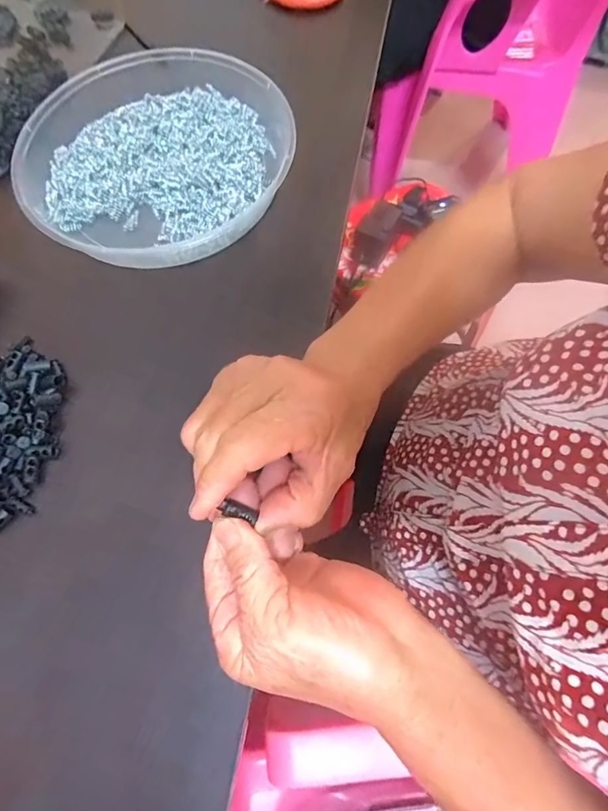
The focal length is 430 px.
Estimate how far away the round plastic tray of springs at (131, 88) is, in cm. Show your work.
Opposite edges: (11, 157), (294, 157)
Physical size ≈ 25.2 cm
Apparent size = 294 - 11 = 283 px
Distance = focal length * physical size / apparent size = 430 * 25.2 / 283 = 38.3 cm
